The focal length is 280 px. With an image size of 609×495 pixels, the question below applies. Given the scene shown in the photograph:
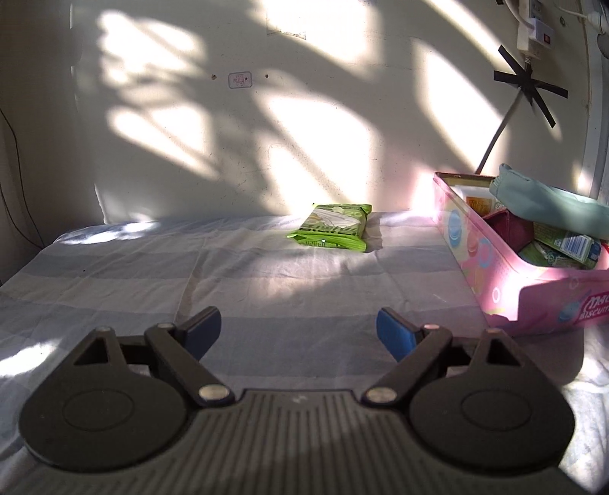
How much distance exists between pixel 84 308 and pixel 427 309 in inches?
14.27

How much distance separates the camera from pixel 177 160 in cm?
41.6

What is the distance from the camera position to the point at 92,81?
32.9 cm

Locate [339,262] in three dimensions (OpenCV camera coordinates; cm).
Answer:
(4.7, 1.9, 31.8)

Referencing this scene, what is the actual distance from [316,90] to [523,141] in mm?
404

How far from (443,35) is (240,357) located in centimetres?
50.7

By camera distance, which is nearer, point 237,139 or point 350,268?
point 350,268

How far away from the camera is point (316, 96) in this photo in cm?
37.2

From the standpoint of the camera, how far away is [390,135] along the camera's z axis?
1.315 ft

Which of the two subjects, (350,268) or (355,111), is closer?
(350,268)

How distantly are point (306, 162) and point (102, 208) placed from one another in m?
0.40

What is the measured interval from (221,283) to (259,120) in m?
0.25

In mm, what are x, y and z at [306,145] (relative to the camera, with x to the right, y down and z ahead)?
(13, -149, 410)

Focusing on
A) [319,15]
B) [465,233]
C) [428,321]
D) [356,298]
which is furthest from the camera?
[319,15]

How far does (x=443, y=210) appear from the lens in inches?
14.20

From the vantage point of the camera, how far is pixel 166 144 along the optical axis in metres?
0.40

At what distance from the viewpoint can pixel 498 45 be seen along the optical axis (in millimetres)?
303

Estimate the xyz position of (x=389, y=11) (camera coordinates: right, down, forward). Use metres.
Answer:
(0.135, -0.346, 0.298)

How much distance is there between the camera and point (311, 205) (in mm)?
459

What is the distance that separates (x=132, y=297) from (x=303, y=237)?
0.698ft

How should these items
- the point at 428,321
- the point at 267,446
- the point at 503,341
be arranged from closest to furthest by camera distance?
the point at 267,446, the point at 503,341, the point at 428,321

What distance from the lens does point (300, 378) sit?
18.7cm

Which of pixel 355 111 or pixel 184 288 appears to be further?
pixel 355 111
